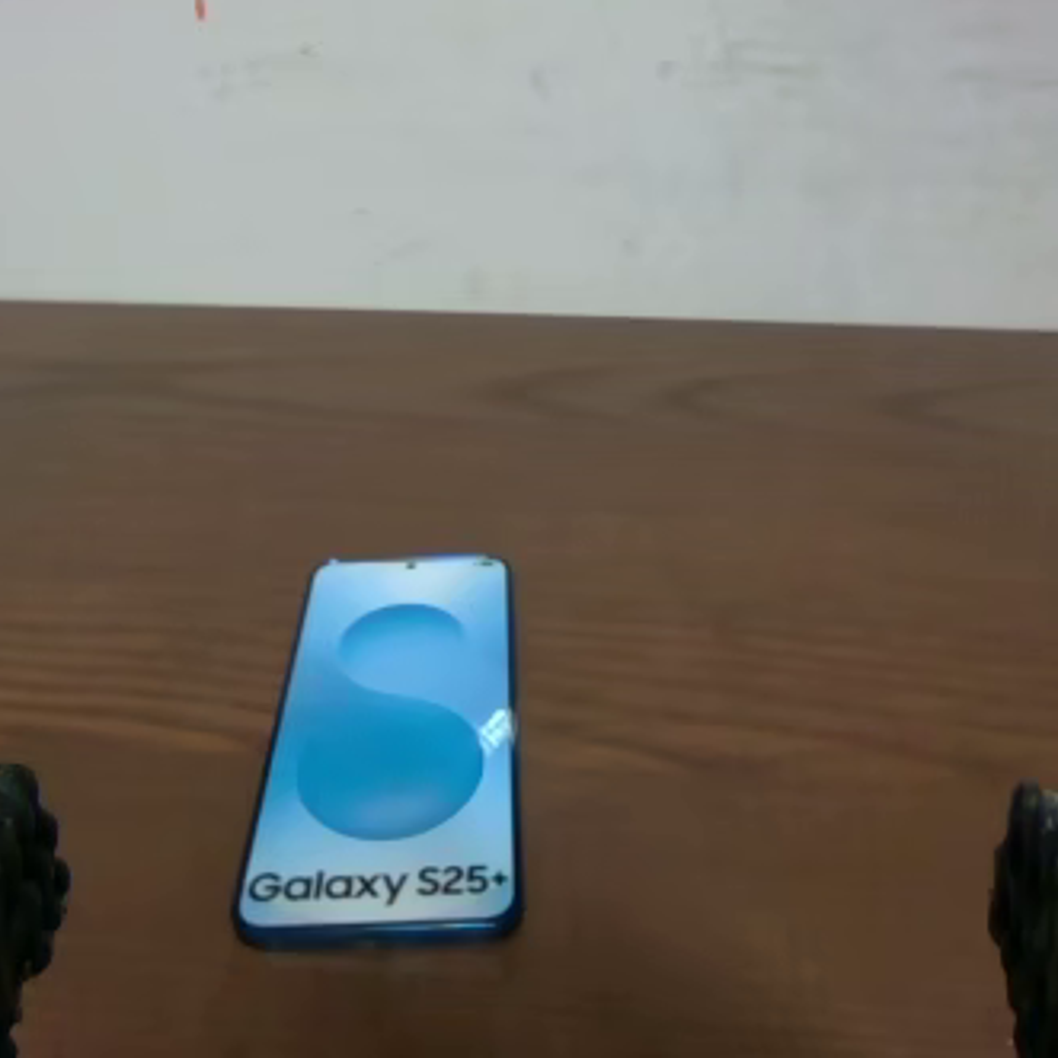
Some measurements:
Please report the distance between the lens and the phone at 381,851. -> ~28.1 cm
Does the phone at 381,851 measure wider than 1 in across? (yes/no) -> yes
